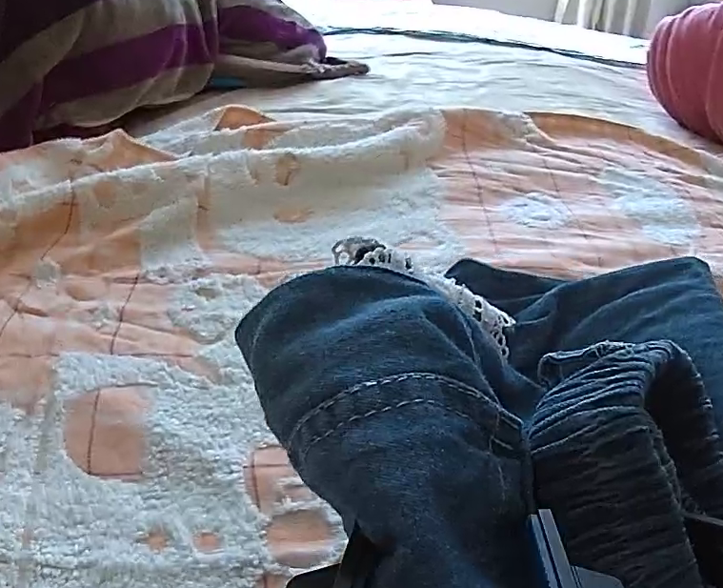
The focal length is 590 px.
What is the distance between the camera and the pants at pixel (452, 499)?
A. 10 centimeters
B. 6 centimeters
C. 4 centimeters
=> A
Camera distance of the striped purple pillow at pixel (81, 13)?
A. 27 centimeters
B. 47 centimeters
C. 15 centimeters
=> B
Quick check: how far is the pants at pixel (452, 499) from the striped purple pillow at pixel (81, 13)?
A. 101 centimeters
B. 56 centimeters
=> B
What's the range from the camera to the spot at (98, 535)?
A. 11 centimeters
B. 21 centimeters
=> B
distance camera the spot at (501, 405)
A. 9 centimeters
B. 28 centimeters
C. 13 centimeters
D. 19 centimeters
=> C
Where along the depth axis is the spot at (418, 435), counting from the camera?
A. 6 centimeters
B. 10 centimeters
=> B
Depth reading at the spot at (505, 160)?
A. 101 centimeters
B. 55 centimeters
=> B
